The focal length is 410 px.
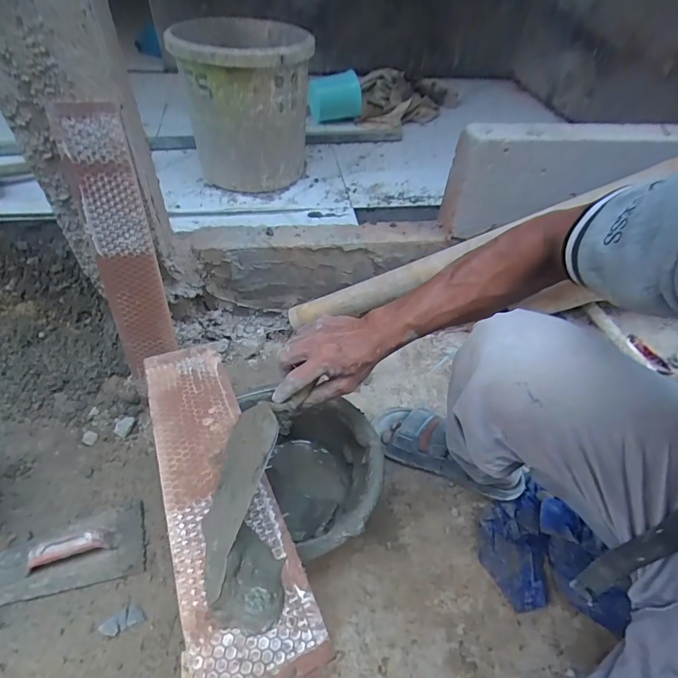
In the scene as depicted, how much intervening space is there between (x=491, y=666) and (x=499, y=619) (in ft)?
0.195

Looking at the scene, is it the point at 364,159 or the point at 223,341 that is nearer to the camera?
the point at 223,341

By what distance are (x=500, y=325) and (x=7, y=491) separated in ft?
2.590

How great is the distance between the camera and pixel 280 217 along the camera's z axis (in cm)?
93.6

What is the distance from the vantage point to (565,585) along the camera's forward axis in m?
0.592

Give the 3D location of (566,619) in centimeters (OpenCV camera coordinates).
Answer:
(33.2, 41.0, 59.4)

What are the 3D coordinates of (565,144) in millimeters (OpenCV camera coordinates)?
(428, -366, 767)

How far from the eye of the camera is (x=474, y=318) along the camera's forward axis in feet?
1.558

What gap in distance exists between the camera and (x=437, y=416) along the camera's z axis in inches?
29.26

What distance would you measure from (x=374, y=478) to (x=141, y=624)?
378 millimetres

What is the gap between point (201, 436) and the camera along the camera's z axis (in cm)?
53.9

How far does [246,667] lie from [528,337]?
1.179ft

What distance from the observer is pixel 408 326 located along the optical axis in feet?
1.486

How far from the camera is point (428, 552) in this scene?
640 mm

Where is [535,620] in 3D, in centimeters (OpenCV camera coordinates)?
(28.5, 40.9, 59.0)

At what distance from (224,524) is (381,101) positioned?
1.391 metres

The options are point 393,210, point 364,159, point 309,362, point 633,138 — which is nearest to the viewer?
point 309,362

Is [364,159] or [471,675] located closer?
[471,675]

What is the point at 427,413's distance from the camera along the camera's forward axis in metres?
0.746

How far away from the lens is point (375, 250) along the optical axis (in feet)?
2.784

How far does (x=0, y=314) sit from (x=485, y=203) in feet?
3.254

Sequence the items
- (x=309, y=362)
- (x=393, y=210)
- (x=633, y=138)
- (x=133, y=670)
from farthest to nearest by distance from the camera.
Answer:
(x=393, y=210) > (x=633, y=138) > (x=133, y=670) > (x=309, y=362)

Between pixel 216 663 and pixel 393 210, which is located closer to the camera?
pixel 216 663
